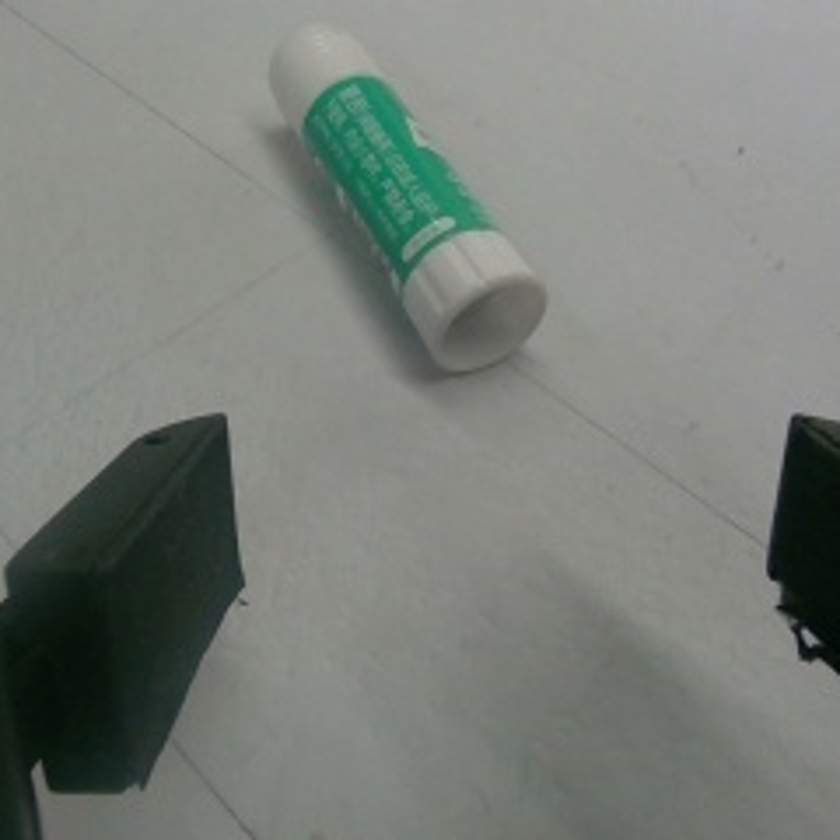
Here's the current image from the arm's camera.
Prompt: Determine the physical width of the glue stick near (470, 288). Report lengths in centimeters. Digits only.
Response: 2.2

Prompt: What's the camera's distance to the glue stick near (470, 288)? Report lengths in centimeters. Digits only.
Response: 14.1

